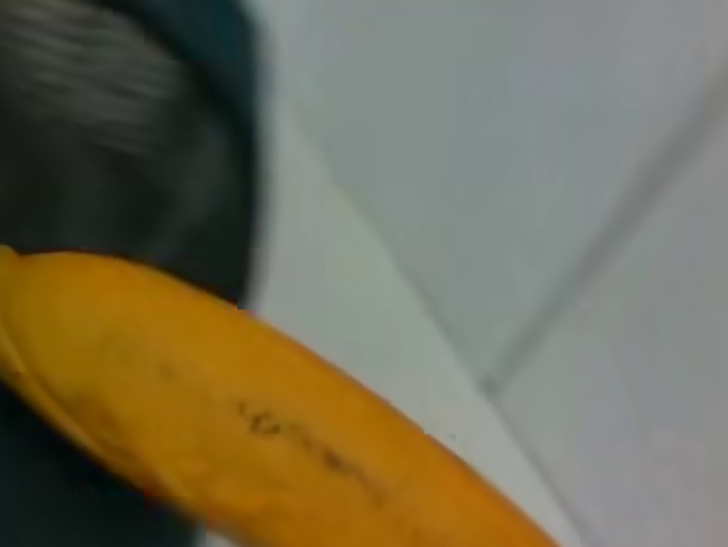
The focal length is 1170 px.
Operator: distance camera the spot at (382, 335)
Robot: 50.4 centimeters.
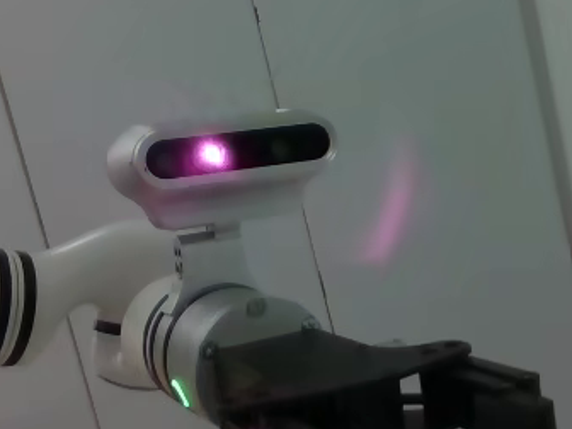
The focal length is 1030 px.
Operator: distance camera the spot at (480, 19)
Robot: 138.8 centimeters.
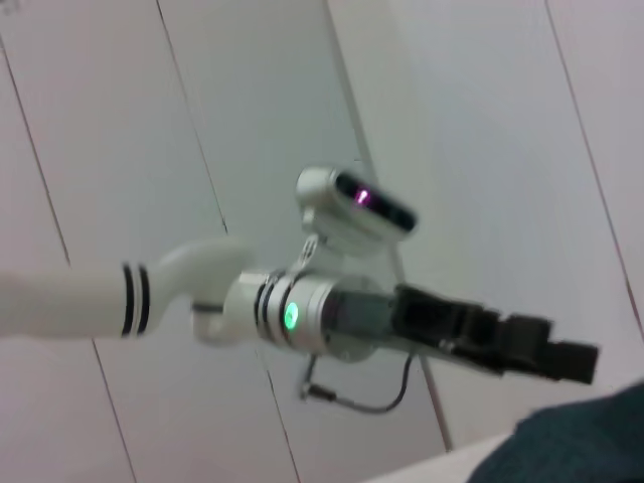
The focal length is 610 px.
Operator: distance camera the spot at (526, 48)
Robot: 71.3 centimeters.
